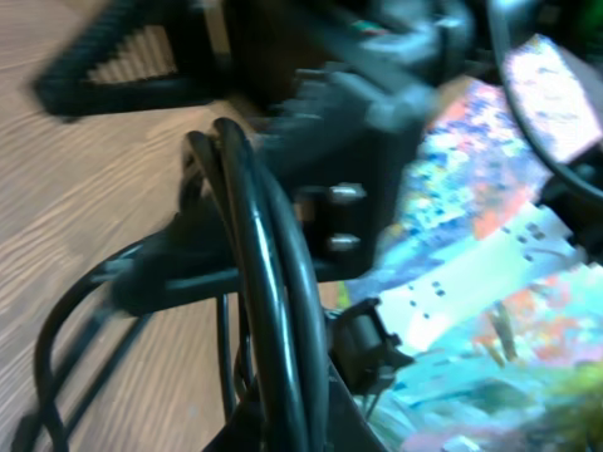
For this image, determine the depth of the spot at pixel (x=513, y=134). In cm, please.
Approximately 84.9cm.
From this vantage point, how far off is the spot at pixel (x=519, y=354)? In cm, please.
It's roughly 117.3cm from the lens.
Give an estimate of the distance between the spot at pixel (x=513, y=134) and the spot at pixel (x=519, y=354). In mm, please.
roughly 679mm
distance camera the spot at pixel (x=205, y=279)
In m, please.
The camera is 0.110m from the spot at pixel (x=205, y=279).
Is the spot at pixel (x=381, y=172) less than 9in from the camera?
Yep.
